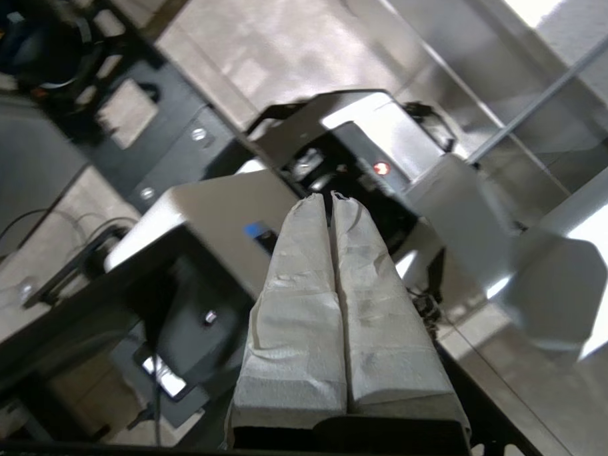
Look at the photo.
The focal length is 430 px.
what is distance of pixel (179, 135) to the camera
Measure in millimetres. It's 461 millimetres away.
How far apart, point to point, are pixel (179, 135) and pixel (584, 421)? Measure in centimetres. Approximately 139 centimetres.
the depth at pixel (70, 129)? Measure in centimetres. Close to 50 centimetres.
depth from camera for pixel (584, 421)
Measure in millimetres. The camera is 1244 millimetres from pixel (584, 421).
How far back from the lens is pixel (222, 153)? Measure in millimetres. Somewhere near 452 millimetres.
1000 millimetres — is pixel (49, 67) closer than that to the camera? Yes.
